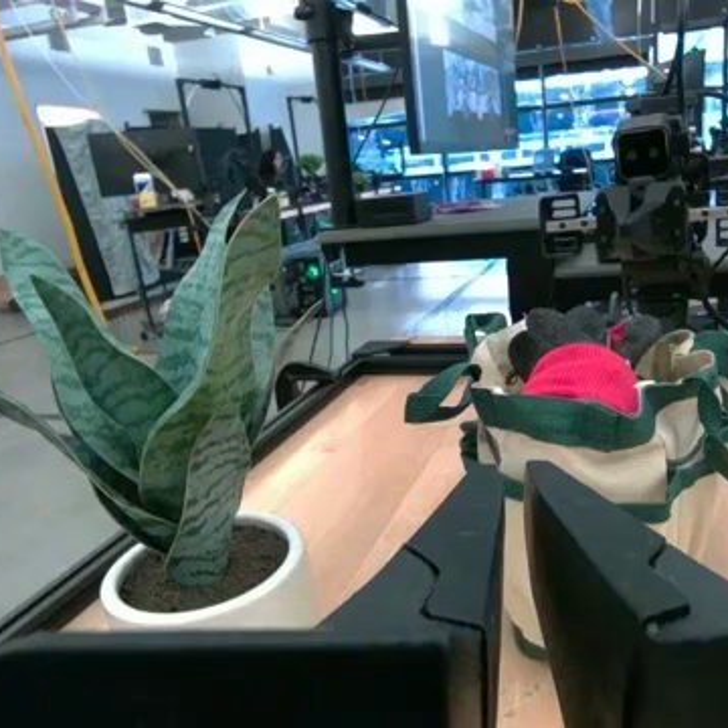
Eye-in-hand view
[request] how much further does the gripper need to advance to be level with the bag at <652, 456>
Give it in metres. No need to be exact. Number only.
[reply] 0.15
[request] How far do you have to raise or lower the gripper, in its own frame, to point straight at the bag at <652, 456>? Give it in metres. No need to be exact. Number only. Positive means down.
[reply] 0.07
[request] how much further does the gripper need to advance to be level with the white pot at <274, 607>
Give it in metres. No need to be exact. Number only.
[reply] 0.14
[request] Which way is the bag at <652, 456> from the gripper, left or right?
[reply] right
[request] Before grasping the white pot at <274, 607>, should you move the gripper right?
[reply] no
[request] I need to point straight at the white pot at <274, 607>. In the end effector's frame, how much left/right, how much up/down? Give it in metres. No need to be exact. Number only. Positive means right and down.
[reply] -0.09, 0.15
